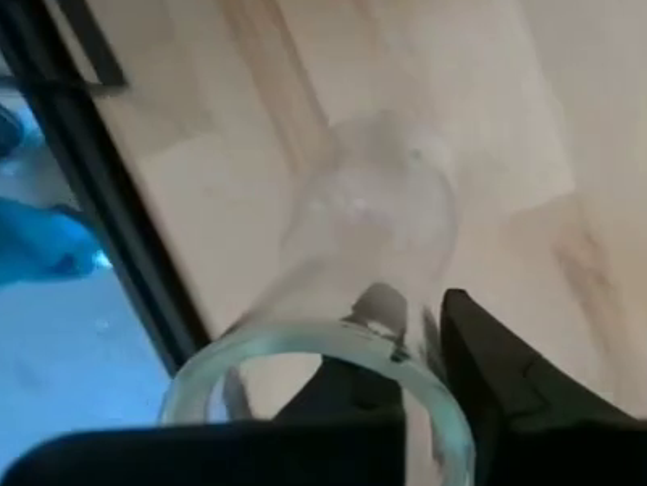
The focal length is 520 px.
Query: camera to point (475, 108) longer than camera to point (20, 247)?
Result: No.
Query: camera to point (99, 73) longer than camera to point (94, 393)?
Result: No.
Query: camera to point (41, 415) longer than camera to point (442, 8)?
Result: Yes.
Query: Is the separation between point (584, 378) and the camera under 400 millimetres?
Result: Yes.
